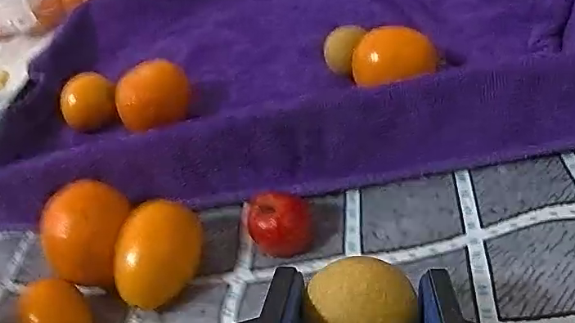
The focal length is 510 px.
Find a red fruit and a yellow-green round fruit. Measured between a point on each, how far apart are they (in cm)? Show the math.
Red fruit: pixel (280, 222), depth ≈ 17.1 cm
Yellow-green round fruit: pixel (361, 311), depth ≈ 10.5 cm
Gap in the image plane ≈ 2.9 cm
Depth gap = 17.1 − 10.5 = 6.6 cm
Distance = √(gap in the image plane² + depth gap²) = √(2.9² + 6.6²) = 7.2 cm
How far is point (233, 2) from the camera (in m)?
0.34
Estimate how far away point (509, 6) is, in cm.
25.6
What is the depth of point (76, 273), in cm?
16.5
